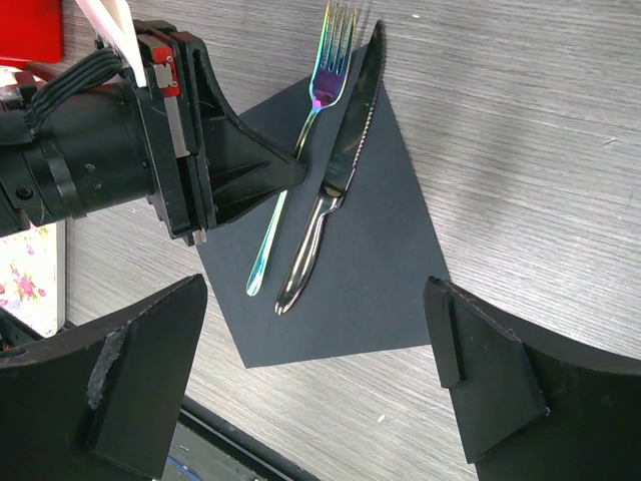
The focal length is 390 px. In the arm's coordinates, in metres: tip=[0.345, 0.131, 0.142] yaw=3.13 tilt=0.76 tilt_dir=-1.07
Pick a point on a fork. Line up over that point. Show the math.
Fork: at (328, 80)
Spot straight below the gripper: (399, 228)
Gap right in the image ≈ -0.050 m
Gap up in the image ≈ 0.094 m
Image right, in the arm's axes = (cos(yaw), sin(yaw)) = (cos(3.13), sin(3.13)) = (-1.000, 0.012)
Image up, in the arm's axes = (-sin(yaw), cos(yaw)) = (-0.012, -1.000)
Move = gap right × image right + gap up × image up = -0.050 × (-1.000, 0.012) + 0.094 × (-0.012, -1.000) = (0.049, -0.095) m
Goal = tip + move = (0.345, 0.131) + (0.049, -0.095) = (0.394, 0.036) m
Length of the move = √(0.049² + (-0.095)²) = 0.107 m
Lined up to begin with (within 0.02 m)? 0.107 ≥ 0.02, so no
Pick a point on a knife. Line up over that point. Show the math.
Knife: at (357, 119)
Spot straight below the gripper: (399, 228)
Gap right in the image ≈ -0.030 m
Gap up in the image ≈ 0.070 m
Image right, in the arm's axes = (cos(yaw), sin(yaw)) = (cos(3.13), sin(3.13)) = (-1.000, 0.012)
Image up, in the arm's axes = (-sin(yaw), cos(yaw)) = (-0.012, -1.000)
Move = gap right × image right + gap up × image up = -0.030 × (-1.000, 0.012) + 0.070 × (-0.012, -1.000) = (0.029, -0.070) m
Goal = tip + move = (0.345, 0.131) + (0.029, -0.070) = (0.374, 0.061) m
Length of the move = √(0.029² + (-0.070)²) = 0.076 m
Lined up to begin with (within 0.02 m)? 0.076 ≥ 0.02, so no
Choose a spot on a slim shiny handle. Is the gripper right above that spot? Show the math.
Slim shiny handle: at (326, 204)
Spot straight below the gripper: (399, 228)
Gap right in the image ≈ -0.052 m
Gap up in the image ≈ 0.012 m
Image right, in the arm's axes = (cos(yaw), sin(yaw)) = (cos(3.13), sin(3.13)) = (-1.000, 0.012)
Image up, in the arm's axes = (-sin(yaw), cos(yaw)) = (-0.012, -1.000)
Move = gap right × image right + gap up × image up = -0.052 × (-1.000, 0.012) + 0.012 × (-0.012, -1.000) = (0.052, -0.013) m
Goal = tip + move = (0.345, 0.131) + (0.052, -0.013) = (0.397, 0.118) m
Length of the move = √(0.052² + (-0.013)²) = 0.054 m
Lined up (within 0.02 m)? 0.054 ≥ 0.02, so no
